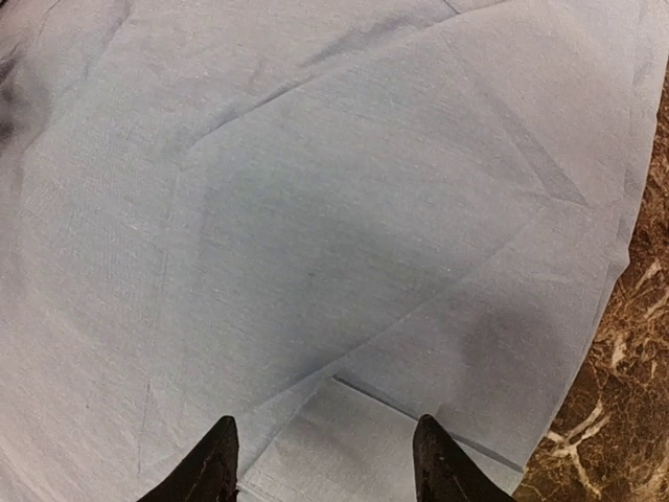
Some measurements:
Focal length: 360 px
[request] Estimate, in the real 3D scene, the distance from the spot at [261, 342] to the spot at [536, 468].
A. 0.131 metres
B. 0.251 metres
[reply] A
[request] What's the distance to the spot at [254, 140] from the camera position?
A. 0.129 metres
B. 0.060 metres
[reply] A
[request] For this image, determine the depth of the spot at [297, 300].
A. 0.509 metres
B. 0.125 metres
C. 0.200 metres
D. 0.319 metres
[reply] B
